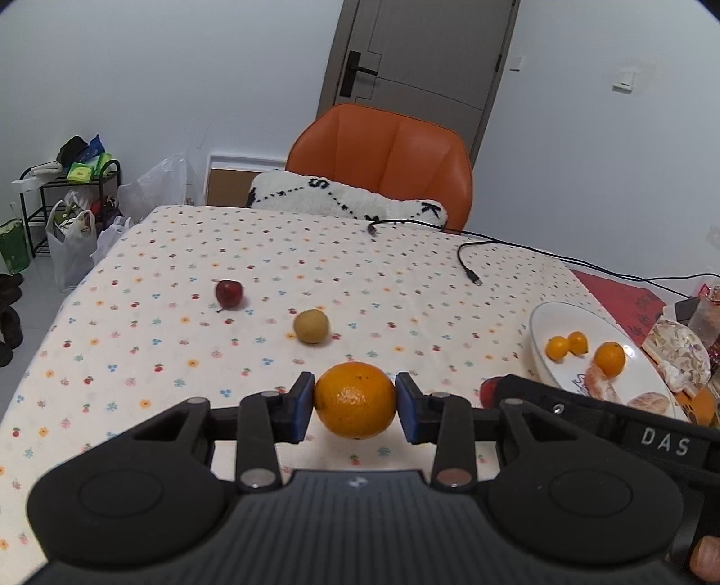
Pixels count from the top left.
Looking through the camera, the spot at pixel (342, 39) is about 46.5 in away.
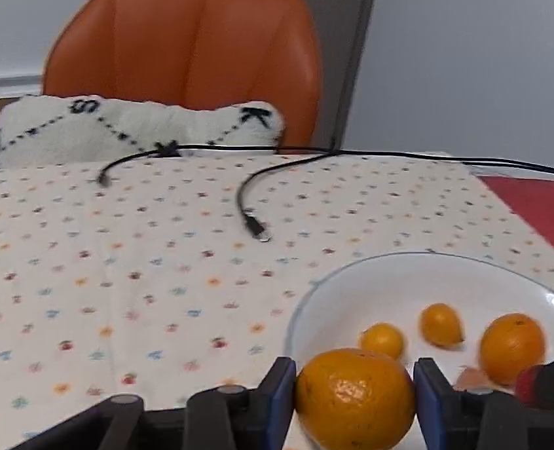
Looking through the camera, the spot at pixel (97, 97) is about 28.4 in away.
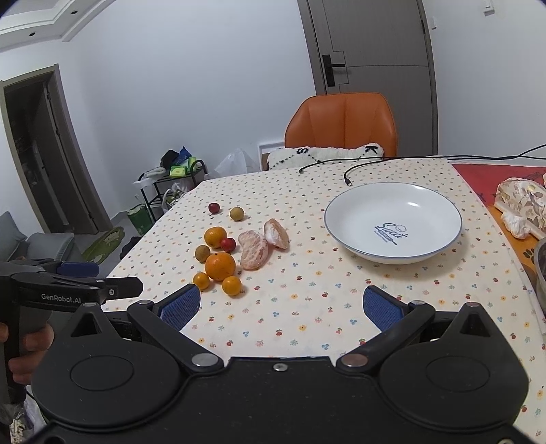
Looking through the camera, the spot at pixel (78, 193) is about 86.5 in away.
